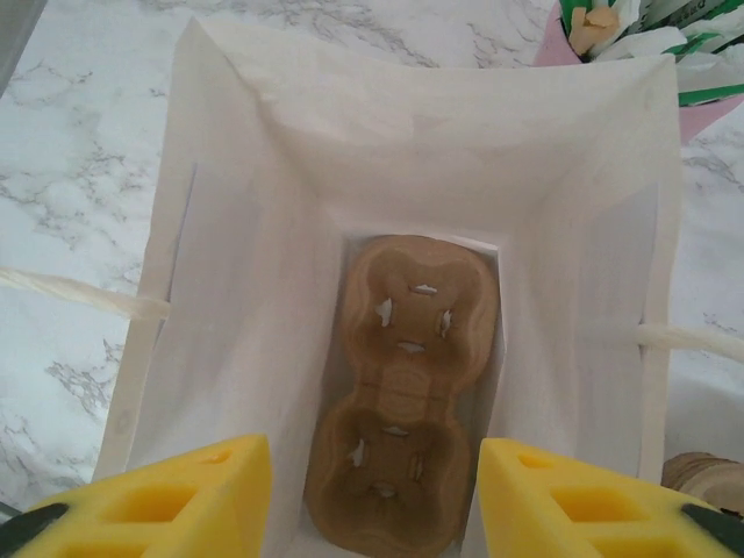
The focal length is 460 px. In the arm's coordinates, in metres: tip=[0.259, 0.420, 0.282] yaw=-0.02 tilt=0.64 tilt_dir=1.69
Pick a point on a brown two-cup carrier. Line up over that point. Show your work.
Brown two-cup carrier: pixel (407, 395)
Spot straight below the gripper: (410, 395)
Gap right in the image ≈ -0.002 m
Gap up in the image ≈ -0.001 m
Image right, in the arm's axes = (cos(yaw), sin(yaw)) = (cos(-0.02), sin(-0.02)) = (1.000, -0.020)
Image up, in the arm's axes = (-sin(yaw), cos(yaw)) = (0.020, 1.000)
Move = gap right · image right + gap up · image up = -0.002 · (1.000, -0.020) + (-0.001) · (0.020, 1.000) = (-0.002, -0.001) m
Target = tip + move = (0.259, 0.420) + (-0.002, -0.001) = (0.257, 0.419) m
Distance to move = √((-0.002)² + (-0.001)²) = 0.002 m
Lined up to begin with (within 0.02 m)? 0.002 < 0.02, so yes
